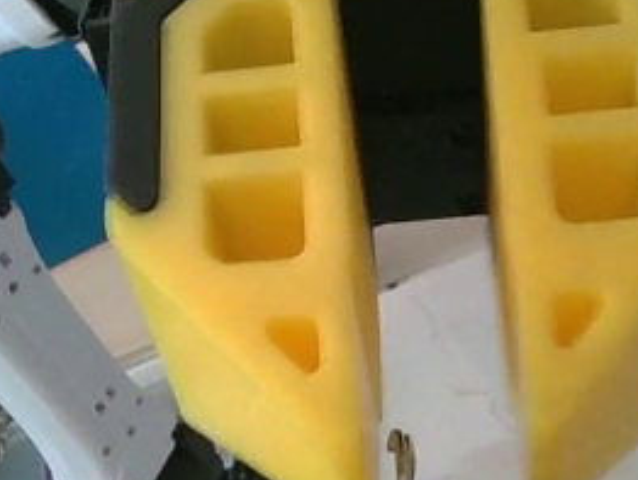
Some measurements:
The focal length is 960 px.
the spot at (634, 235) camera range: 0.09 m
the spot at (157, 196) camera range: 0.10 m
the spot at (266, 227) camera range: 0.11 m
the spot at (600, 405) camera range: 0.09 m
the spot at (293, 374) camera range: 0.09 m
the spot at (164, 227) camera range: 0.10 m
